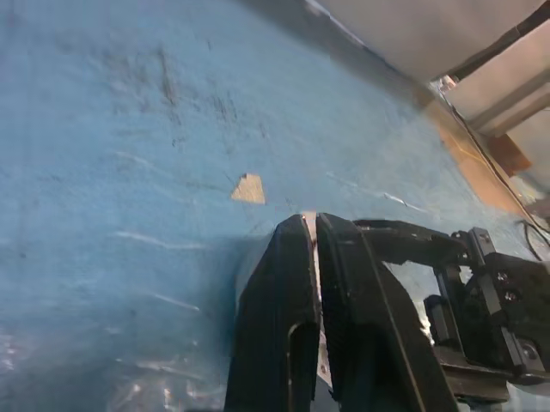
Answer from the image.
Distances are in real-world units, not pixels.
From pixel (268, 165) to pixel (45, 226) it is 15.2 centimeters.
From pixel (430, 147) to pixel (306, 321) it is 61.7 centimeters.
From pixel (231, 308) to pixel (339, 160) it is 21.1 centimeters.
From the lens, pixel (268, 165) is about 25.2 centimeters away.
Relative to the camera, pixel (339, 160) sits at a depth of 33.4 centimeters.
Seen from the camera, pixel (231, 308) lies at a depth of 16.6 centimeters.
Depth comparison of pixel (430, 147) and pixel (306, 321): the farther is pixel (430, 147).
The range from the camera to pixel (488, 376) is 14.2 centimeters.
